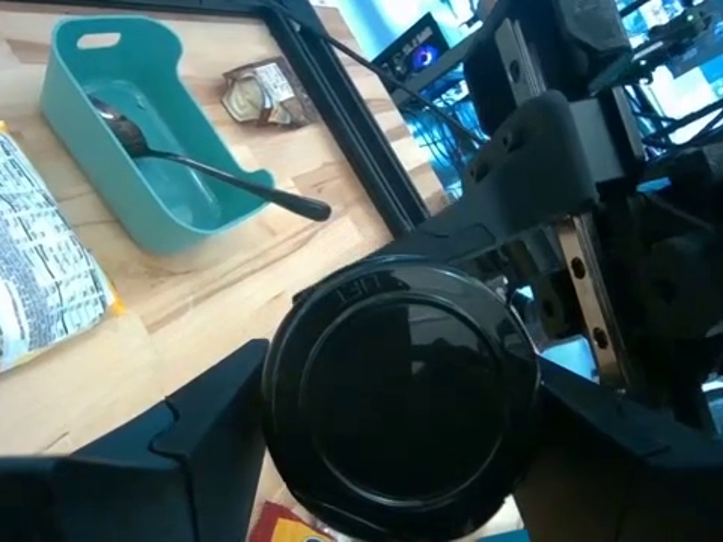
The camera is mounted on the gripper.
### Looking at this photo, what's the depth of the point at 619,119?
around 12.2 centimeters

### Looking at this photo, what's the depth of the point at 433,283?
around 7.9 centimeters

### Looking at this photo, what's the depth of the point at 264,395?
around 7.9 centimeters

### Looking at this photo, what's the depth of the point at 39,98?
around 31.3 centimeters

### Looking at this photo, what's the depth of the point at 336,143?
around 55.9 centimeters

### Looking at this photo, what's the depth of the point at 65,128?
around 29.9 centimeters

